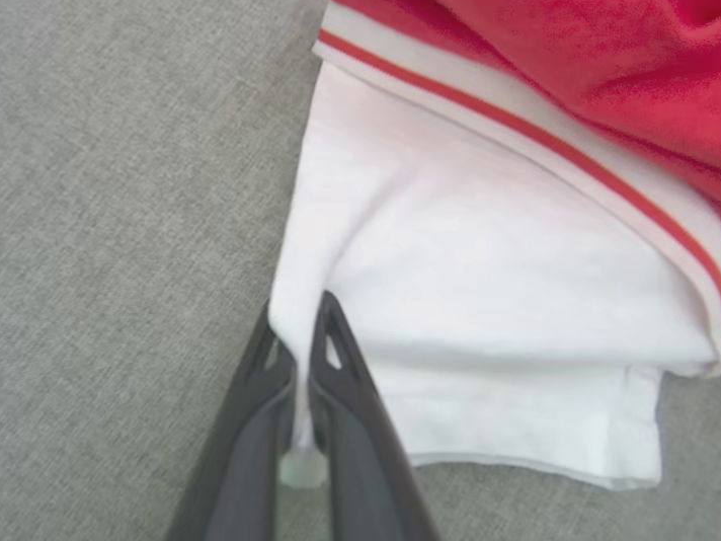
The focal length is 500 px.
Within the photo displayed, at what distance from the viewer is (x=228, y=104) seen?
0.16m

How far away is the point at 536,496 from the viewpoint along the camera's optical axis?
0.14 m

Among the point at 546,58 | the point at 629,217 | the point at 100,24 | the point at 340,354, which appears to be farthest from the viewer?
the point at 100,24

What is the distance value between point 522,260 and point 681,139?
0.04m

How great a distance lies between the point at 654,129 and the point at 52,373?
0.17 m

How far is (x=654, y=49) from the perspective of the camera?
0.366 ft

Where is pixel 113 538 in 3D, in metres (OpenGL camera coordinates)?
(-0.066, -0.072, -0.122)

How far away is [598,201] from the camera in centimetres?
13.9

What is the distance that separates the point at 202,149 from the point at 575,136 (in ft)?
0.35

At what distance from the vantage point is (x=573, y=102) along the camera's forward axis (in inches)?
4.87

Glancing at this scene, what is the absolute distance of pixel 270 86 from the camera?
160 millimetres

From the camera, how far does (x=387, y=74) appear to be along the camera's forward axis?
5.56 inches

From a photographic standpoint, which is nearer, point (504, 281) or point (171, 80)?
point (504, 281)

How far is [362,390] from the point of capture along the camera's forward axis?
0.08 m

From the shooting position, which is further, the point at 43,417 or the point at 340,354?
the point at 43,417

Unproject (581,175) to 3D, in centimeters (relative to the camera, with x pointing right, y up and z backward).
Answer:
(5.7, 2.5, -14.0)

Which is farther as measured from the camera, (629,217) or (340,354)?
(629,217)

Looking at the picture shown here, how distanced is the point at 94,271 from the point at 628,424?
0.519 ft

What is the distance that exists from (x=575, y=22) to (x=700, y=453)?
0.13m

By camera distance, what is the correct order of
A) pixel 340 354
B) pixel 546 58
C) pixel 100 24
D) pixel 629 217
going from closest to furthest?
pixel 340 354, pixel 546 58, pixel 629 217, pixel 100 24

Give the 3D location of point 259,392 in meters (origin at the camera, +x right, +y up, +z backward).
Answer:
(-0.016, -0.019, -0.076)

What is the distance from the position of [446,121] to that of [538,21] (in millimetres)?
37

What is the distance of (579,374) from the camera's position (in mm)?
141
